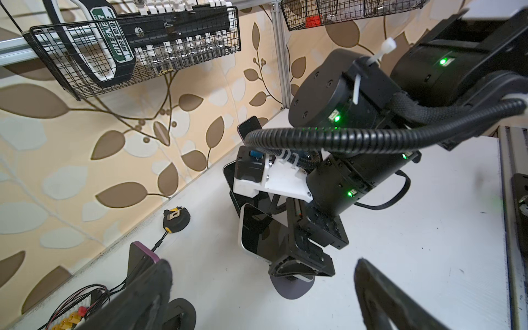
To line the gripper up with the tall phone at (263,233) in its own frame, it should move 1 mm right and 116 mm down.
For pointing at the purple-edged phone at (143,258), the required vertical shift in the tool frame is down.
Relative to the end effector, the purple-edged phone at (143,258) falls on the left.
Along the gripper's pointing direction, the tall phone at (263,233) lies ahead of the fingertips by 136 mm.
